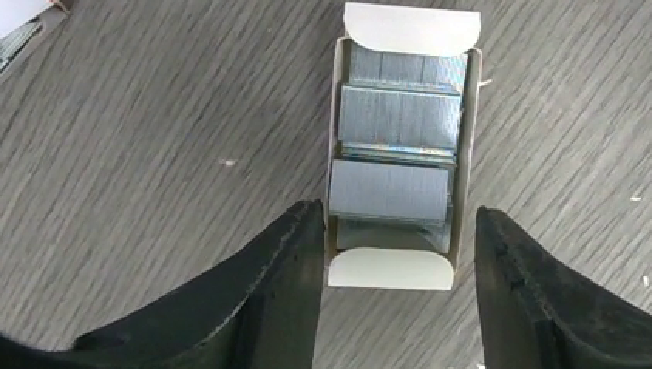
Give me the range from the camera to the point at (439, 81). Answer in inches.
5.6in
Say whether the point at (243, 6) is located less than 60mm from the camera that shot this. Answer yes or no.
no
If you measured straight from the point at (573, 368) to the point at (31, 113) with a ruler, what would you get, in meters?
0.141m
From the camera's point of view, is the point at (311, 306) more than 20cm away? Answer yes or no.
no
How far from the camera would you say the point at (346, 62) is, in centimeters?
14.6cm
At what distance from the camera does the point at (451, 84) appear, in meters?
0.142m
